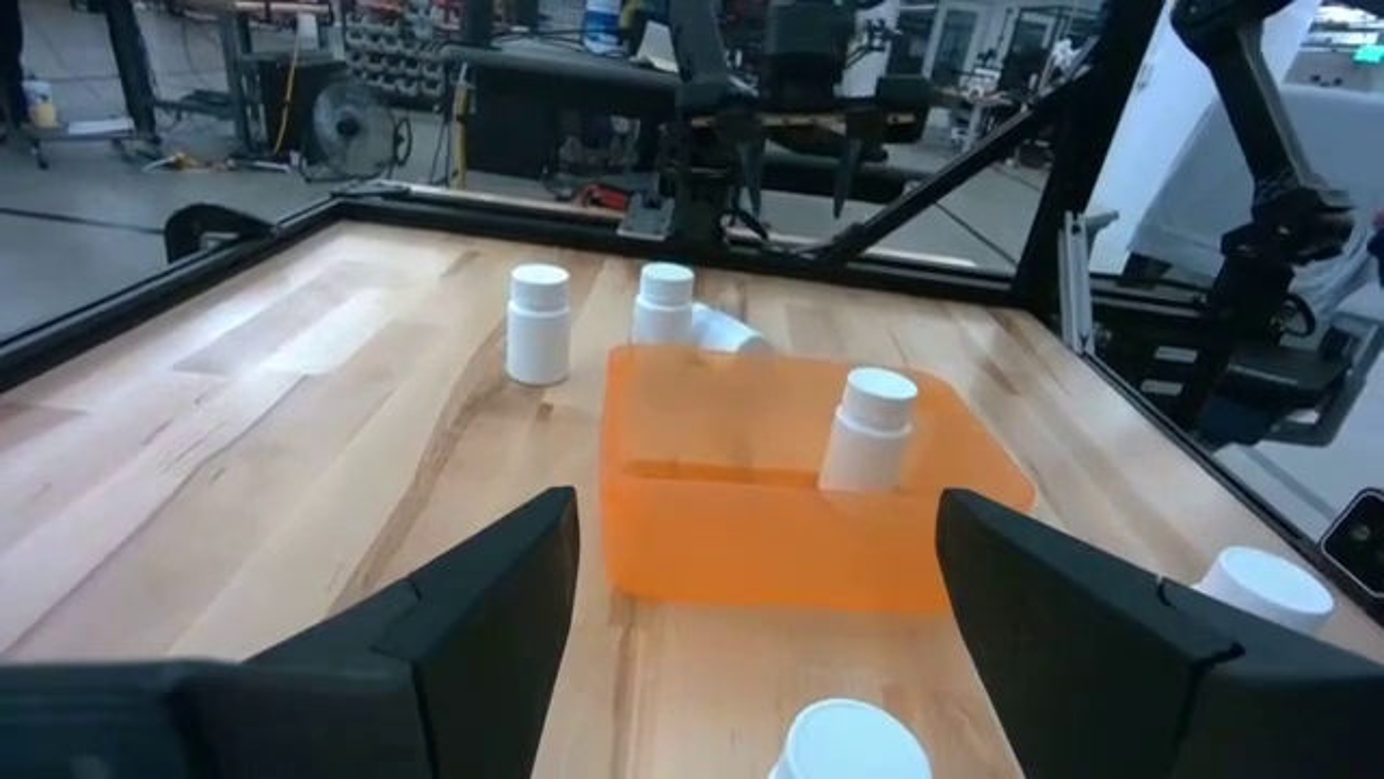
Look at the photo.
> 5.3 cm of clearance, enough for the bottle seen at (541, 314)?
yep
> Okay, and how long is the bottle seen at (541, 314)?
7.4 cm
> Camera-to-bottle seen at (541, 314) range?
42.8 cm
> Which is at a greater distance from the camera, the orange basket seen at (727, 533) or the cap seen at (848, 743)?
the orange basket
